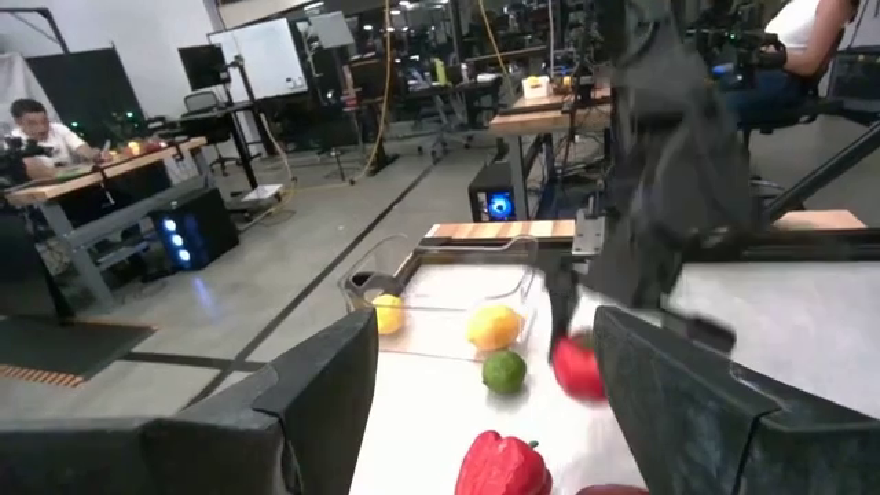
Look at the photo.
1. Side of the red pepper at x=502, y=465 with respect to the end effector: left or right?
Right
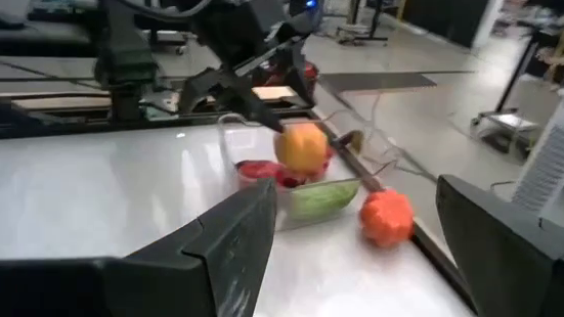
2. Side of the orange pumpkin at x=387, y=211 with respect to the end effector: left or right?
Right
